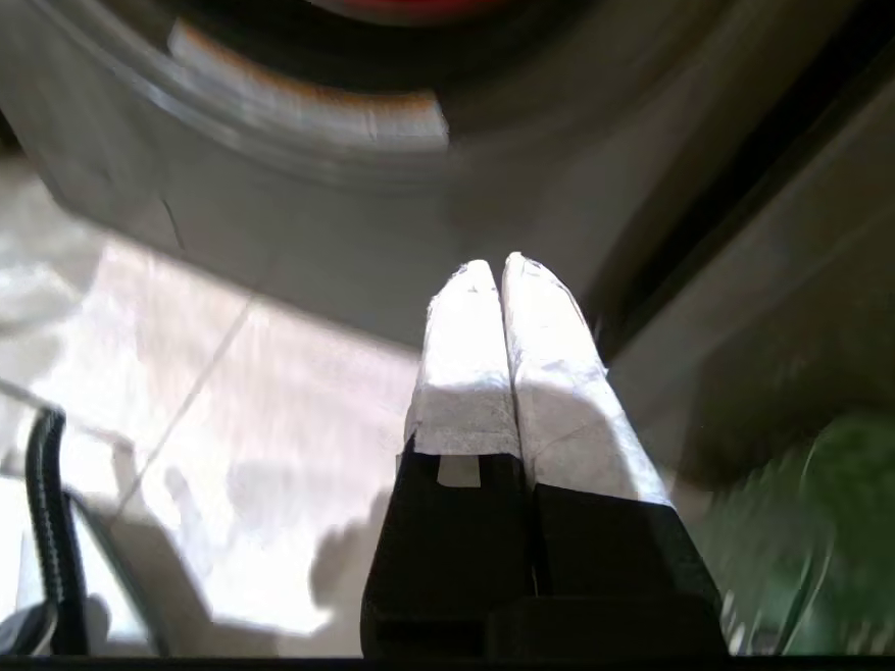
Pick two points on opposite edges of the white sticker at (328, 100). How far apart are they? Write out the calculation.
Actual size: about 23.5 cm
Opposite edges: (173, 56), (447, 135)
Size in the image = sqrt((447 - 173)^2 + (135 - 56)^2) = 285 px
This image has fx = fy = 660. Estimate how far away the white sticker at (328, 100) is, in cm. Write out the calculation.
Distance = focal length * actual size / size in the image = 660 * 23.5 / 285 = 54.4 cm
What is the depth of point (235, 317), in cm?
80.4
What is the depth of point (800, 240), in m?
0.456
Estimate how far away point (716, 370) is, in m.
0.601
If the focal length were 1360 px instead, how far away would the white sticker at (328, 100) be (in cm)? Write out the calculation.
Distance = focal length * actual size / size in the image = 1360 * 23.5 / 285 = 112.1 cm
